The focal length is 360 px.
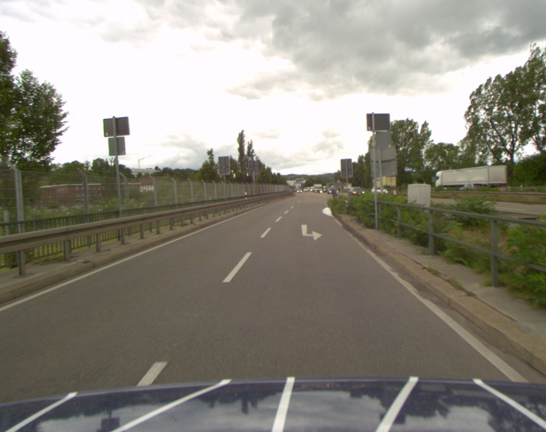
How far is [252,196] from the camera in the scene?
3764 centimetres

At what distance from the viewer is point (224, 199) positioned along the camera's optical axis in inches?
1087

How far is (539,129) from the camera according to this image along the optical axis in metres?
53.3

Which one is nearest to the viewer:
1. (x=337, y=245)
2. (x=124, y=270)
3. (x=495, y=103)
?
(x=124, y=270)

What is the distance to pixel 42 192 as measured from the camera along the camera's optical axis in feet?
30.0

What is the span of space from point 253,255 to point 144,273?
9.29 ft

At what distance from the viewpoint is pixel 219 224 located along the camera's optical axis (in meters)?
19.4

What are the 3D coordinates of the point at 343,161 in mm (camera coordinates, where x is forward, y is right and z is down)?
(25155, 4994, -3845)

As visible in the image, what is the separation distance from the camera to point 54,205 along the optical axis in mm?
9542

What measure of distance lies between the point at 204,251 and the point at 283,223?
769 cm

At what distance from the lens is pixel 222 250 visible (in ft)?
35.7

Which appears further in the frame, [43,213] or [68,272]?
[43,213]

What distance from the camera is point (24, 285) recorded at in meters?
7.13

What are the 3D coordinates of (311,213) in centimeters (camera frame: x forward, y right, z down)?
(2522, 279, -20)

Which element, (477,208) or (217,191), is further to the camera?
(217,191)

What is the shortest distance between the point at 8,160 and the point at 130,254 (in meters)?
3.67

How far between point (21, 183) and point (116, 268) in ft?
9.86

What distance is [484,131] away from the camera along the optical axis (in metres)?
65.7

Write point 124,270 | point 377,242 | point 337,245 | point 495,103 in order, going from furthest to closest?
point 495,103 > point 337,245 > point 377,242 > point 124,270

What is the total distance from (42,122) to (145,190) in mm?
5493

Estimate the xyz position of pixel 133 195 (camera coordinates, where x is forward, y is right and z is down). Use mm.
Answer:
(13848, -5141, -781)

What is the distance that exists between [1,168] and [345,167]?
65.7ft
